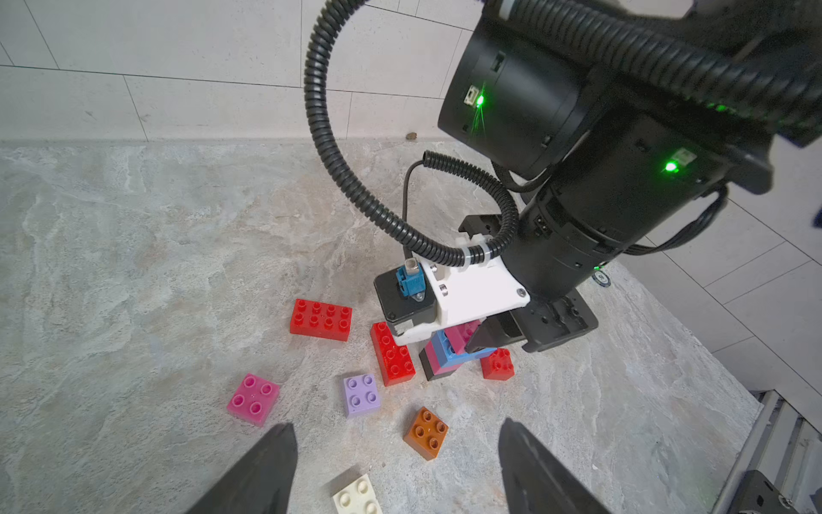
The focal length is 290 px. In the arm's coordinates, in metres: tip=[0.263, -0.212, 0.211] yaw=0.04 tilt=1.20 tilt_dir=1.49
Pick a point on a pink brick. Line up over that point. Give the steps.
Pink brick: pixel (255, 397)
Where the gripper would land: (335, 493)
Gap right in the picture ~ -0.078 m
Gap up in the picture ~ 0.062 m
Picture right, in the arm's axes = (cos(yaw), sin(yaw)) = (cos(0.04), sin(0.04)) = (0.999, 0.040)
Picture up, in the arm's axes = (-sin(yaw), cos(yaw)) = (-0.040, 0.999)
Move = gap right * picture right + gap up * picture up = -0.078 * (0.999, 0.040) + 0.062 * (-0.040, 0.999) = (-0.080, 0.059) m
Target = tip + move = (0.263, -0.212) + (-0.080, 0.059) = (0.183, -0.153) m
Length of the move = sqrt((-0.080)**2 + 0.059**2) = 0.099 m
Lined up before the move (within 0.02 m)? 0.099 >= 0.02, so no
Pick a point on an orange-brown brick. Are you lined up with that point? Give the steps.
Orange-brown brick: pixel (424, 437)
Where the gripper would land: (335, 493)
Gap right in the picture ~ 0.077 m
Gap up in the picture ~ 0.041 m
Picture right, in the arm's axes = (cos(yaw), sin(yaw)) = (cos(0.04), sin(0.04)) = (0.999, 0.040)
Picture up, in the arm's axes = (-sin(yaw), cos(yaw)) = (-0.040, 0.999)
Move = gap right * picture right + gap up * picture up = 0.077 * (0.999, 0.040) + 0.041 * (-0.040, 0.999) = (0.075, 0.044) m
Target = tip + move = (0.263, -0.212) + (0.075, 0.044) = (0.338, -0.168) m
Length of the move = sqrt(0.075**2 + 0.044**2) = 0.087 m
Lined up (within 0.02 m)? 0.087 >= 0.02, so no
